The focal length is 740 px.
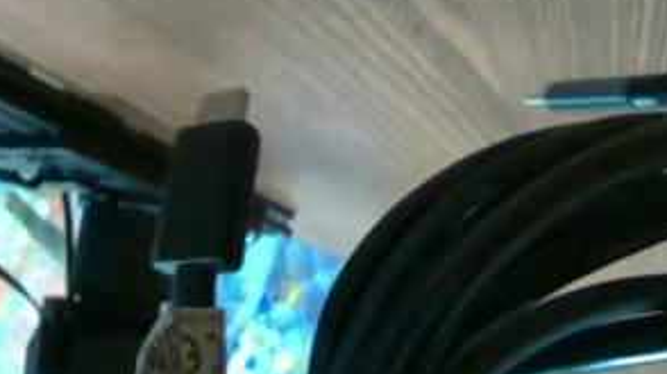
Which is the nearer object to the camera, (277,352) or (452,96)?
(452,96)

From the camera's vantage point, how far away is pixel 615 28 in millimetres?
223

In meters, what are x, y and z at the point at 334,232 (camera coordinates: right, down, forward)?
(0.001, 0.039, 0.628)

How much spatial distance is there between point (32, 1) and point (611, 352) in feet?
0.777

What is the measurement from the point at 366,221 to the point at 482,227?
47.6 centimetres

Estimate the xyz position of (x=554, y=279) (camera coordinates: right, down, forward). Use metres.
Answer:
(0.028, 0.012, 0.092)

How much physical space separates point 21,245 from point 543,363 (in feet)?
3.853

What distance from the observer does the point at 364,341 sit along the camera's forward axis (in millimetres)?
90

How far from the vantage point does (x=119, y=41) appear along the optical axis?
0.287 m

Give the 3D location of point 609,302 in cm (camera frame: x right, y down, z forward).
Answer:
(3.4, 1.4, 8.8)

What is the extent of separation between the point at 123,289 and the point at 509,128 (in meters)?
0.220

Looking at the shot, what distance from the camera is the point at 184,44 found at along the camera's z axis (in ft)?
0.922

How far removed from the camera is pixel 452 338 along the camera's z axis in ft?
0.293

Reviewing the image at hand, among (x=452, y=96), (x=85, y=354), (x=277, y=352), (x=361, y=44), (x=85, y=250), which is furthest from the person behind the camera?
(x=277, y=352)

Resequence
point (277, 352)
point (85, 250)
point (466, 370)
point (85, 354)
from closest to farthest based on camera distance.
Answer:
point (466, 370), point (85, 354), point (85, 250), point (277, 352)

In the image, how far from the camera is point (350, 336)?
9.2 centimetres

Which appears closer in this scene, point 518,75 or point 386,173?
point 518,75

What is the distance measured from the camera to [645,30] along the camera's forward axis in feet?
0.728

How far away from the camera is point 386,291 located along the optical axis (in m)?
0.091

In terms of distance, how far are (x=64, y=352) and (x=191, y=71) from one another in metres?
0.168

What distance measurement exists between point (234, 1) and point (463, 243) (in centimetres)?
17.3

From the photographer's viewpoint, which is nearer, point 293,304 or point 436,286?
point 436,286

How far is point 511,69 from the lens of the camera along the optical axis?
26.3cm
